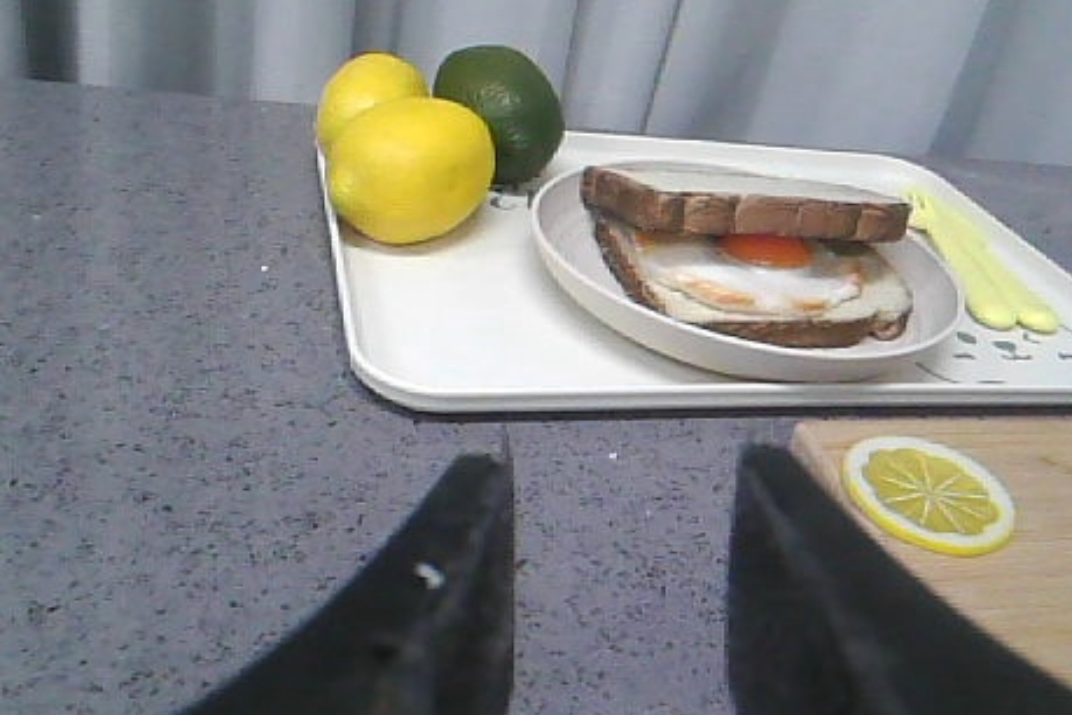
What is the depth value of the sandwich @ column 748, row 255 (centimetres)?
Around 50.5 centimetres.
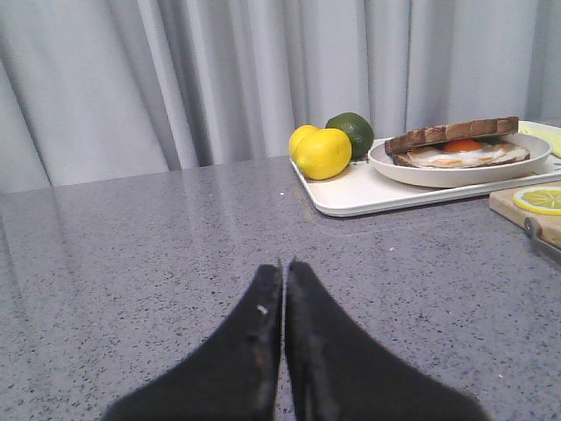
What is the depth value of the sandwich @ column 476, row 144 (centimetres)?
Around 50.1 centimetres.
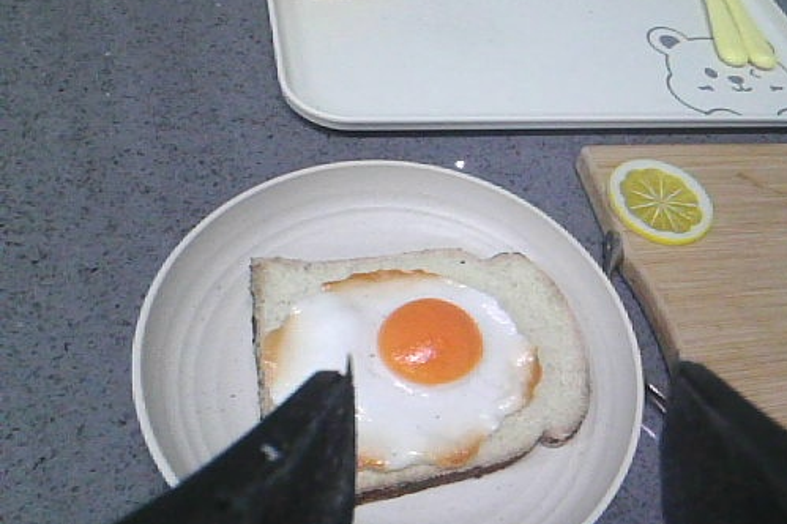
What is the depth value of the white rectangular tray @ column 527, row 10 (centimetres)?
Around 53.3 centimetres.
